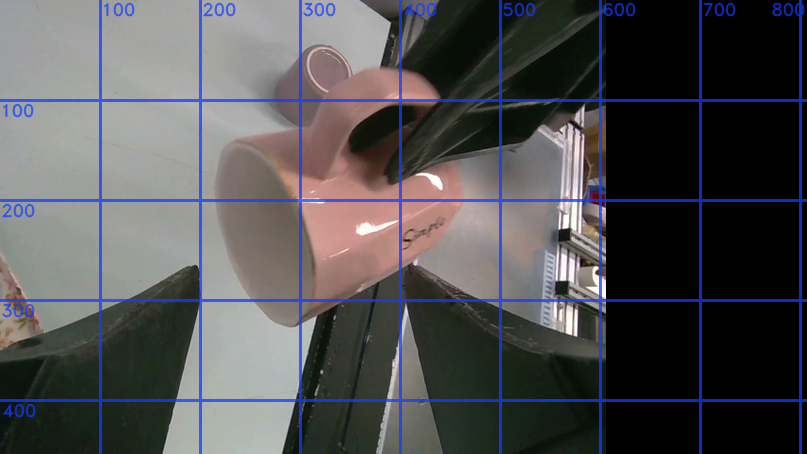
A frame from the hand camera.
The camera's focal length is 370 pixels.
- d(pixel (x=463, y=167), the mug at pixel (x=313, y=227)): 660 mm
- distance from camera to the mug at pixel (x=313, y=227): 131 mm
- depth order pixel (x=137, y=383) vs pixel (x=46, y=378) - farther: Pixel (x=137, y=383)
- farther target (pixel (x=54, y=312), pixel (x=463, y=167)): Pixel (x=463, y=167)
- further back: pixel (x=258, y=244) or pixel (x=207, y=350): Pixel (x=207, y=350)
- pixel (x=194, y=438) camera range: 425 mm
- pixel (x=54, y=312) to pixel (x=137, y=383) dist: 370 mm
